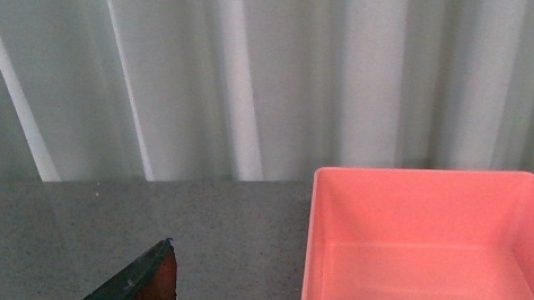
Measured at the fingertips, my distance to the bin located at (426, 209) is 44.0cm.
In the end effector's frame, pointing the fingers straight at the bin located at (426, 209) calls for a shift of 11.5cm right and 24.8cm down.
